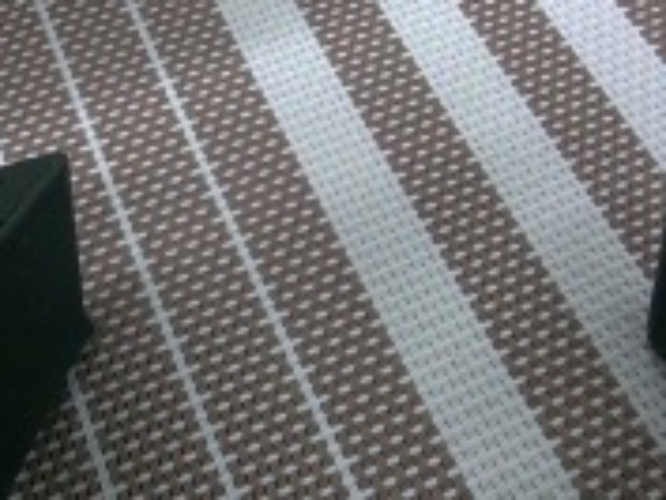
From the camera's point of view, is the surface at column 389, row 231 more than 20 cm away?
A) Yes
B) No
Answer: B)
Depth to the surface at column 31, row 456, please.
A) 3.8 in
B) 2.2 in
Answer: A)
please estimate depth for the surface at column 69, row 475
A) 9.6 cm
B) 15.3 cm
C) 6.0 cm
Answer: A)
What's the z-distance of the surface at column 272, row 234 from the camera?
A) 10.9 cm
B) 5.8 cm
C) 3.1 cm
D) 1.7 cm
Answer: A)
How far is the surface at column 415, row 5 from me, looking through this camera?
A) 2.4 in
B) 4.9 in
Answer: B)
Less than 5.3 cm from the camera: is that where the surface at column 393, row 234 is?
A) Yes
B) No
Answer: B)
